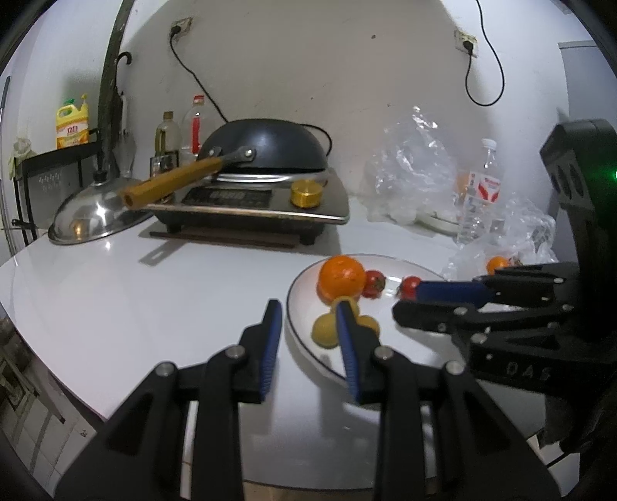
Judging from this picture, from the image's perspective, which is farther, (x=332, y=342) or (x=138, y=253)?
(x=138, y=253)

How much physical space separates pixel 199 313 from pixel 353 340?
0.164m

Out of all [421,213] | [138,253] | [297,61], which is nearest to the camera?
[138,253]

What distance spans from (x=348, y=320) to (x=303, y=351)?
56 mm

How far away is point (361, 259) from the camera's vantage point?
0.854ft

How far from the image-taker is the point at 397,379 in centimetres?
6.2

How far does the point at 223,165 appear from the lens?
348mm

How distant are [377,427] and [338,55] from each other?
2.627 ft

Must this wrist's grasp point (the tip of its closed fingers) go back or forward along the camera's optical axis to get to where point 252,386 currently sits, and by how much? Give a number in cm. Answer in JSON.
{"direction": "back", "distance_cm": 6.5}

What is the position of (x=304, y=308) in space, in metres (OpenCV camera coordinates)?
(-0.002, 0.050, 0.195)

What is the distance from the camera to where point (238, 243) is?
33.6 centimetres

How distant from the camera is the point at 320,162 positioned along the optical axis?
0.476 m

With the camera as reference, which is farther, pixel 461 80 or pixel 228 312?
pixel 461 80

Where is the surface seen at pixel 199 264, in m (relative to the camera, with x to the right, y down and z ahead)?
(-0.134, 0.019, 0.274)

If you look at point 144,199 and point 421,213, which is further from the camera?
point 421,213

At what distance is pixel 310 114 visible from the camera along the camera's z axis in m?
0.616

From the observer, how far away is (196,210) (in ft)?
0.936

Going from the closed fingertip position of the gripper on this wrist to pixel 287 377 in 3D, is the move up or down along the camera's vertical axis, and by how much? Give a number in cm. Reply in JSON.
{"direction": "down", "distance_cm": 5.6}

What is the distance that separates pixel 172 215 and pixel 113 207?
21.9cm

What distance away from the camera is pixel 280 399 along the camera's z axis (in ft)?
0.434

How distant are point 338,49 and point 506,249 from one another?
0.679 meters

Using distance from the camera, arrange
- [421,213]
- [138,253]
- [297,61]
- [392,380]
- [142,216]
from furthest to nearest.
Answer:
1. [297,61]
2. [421,213]
3. [142,216]
4. [138,253]
5. [392,380]

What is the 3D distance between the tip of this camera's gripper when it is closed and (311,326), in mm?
57

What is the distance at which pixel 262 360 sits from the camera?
0.075 metres

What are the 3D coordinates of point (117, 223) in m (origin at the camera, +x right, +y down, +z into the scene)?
(-0.379, -0.051, 0.359)

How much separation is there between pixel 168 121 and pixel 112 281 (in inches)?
23.35

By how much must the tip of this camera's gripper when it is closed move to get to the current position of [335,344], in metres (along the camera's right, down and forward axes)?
(0.022, 0.038, 0.039)
